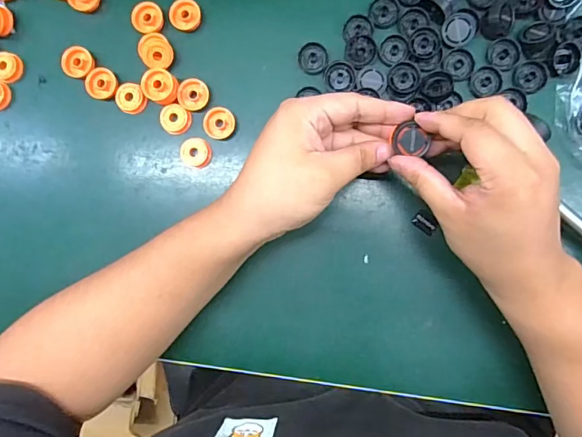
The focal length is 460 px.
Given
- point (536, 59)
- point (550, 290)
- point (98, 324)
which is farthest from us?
point (536, 59)

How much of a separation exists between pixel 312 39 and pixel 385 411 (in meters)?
0.297

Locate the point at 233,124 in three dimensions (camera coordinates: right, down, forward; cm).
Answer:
(-4.8, -7.9, 38.7)

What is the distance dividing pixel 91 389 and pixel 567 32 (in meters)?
0.456

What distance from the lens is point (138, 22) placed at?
389mm

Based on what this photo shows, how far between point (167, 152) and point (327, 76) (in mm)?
149

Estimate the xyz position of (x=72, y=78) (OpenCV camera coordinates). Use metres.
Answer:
(-0.186, -0.120, 0.395)

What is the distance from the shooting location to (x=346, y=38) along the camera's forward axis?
1.236 feet

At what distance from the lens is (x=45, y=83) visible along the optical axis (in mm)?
403

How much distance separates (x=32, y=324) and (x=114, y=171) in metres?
0.135

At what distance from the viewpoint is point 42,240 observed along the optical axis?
1.330ft

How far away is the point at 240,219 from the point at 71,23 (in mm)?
250

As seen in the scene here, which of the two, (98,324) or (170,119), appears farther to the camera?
(170,119)

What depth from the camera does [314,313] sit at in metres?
0.389

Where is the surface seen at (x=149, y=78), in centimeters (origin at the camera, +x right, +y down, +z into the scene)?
(-11.4, -11.3, 37.2)

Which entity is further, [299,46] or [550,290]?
[299,46]

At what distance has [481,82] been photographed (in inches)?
14.52

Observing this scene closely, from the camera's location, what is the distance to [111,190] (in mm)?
398

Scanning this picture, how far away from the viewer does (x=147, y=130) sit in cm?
39.5

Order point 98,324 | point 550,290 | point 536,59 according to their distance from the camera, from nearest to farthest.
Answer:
point 550,290 < point 98,324 < point 536,59

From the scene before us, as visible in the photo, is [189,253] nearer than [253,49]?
Yes

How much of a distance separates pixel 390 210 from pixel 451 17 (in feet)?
0.527

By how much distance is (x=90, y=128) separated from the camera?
0.399 meters
